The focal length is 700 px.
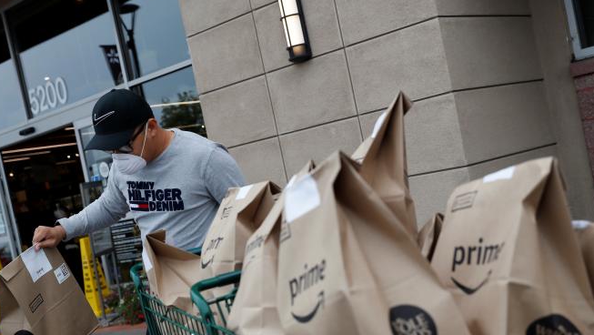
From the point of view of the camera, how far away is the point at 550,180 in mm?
1400

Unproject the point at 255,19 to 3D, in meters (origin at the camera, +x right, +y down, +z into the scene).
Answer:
(-0.38, -1.34, 6.35)

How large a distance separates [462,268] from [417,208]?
414 centimetres

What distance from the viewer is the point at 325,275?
140cm

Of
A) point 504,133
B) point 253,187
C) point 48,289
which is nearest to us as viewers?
point 253,187

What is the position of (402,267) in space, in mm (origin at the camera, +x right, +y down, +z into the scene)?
(212, 200, 1418)

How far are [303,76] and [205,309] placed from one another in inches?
174

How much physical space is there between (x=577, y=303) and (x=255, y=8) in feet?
17.4

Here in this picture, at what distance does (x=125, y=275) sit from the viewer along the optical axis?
9846 mm

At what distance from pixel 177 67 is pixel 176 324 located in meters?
6.87

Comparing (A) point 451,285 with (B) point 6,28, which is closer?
(A) point 451,285

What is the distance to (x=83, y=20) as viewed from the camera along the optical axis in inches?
395

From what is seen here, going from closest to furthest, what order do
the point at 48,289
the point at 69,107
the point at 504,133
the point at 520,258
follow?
1. the point at 520,258
2. the point at 48,289
3. the point at 504,133
4. the point at 69,107

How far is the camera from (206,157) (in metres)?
3.19

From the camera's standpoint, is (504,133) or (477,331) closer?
(477,331)

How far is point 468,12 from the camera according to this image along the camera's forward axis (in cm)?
547

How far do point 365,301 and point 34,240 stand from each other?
6.74 ft

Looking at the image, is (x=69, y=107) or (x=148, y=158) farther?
(x=69, y=107)

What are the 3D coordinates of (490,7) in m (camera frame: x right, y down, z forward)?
(1.56, -1.29, 5.64)

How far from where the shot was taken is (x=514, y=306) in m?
1.36

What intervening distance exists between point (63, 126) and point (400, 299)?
388 inches

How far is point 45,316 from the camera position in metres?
2.88

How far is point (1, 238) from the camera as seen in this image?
1214 centimetres
